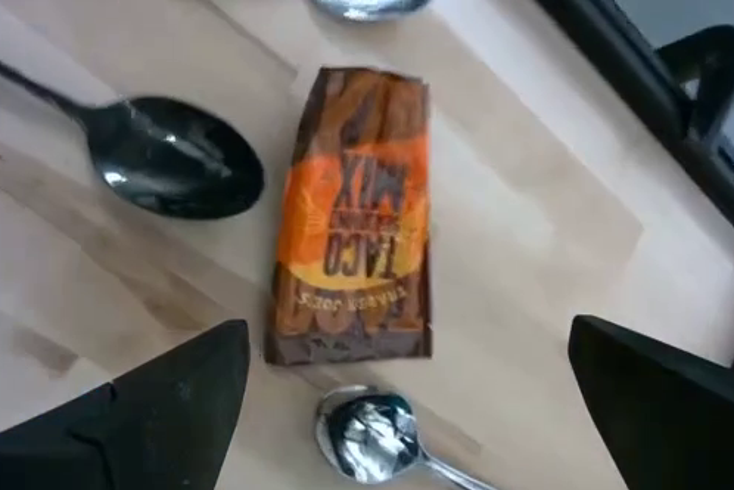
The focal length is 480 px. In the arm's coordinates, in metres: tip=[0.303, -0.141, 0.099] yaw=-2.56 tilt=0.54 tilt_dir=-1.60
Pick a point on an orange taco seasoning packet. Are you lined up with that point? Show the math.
Orange taco seasoning packet: pixel (351, 310)
Spot straight below the gripper: (322, 323)
Offset right in the picture ~ 0.013 m
Offset up in the picture ~ 0.006 m
Picture right, in the arm's axes = (cos(yaw), sin(yaw)) = (cos(-2.56), sin(-2.56)) = (-0.836, -0.549)
Picture up, in the arm's axes = (-sin(yaw), cos(yaw)) = (0.549, -0.836)
Move = offset right * picture right + offset up * picture up = 0.013 * (-0.836, -0.549) + 0.006 * (0.549, -0.836) = (-0.008, -0.012) m
New position = tip + move = (0.303, -0.141) + (-0.008, -0.012) = (0.295, -0.153) m
Distance to move = sqrt((-0.008)**2 + (-0.012)**2) = 0.014 m
Lined up (within 0.02 m)? 0.014 < 0.02, so yes
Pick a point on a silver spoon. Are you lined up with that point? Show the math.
Silver spoon: pixel (367, 428)
Spot straight below the gripper: (322, 323)
Offset right in the picture ~ 0.019 m
Offset up in the picture ~ -0.045 m
Picture right, in the arm's axes = (cos(yaw), sin(yaw)) = (cos(-2.56), sin(-2.56)) = (-0.836, -0.549)
Picture up, in the arm's axes = (-sin(yaw), cos(yaw)) = (0.549, -0.836)
Move = offset right * picture right + offset up * picture up = 0.019 * (-0.836, -0.549) + (-0.045) * (0.549, -0.836) = (-0.041, 0.027) m
New position = tip + move = (0.303, -0.141) + (-0.041, 0.027) = (0.262, -0.114) m
Distance to move = sqrt((-0.041)**2 + 0.027**2) = 0.049 m
Lined up (within 0.02 m)? 0.049 >= 0.02, so no
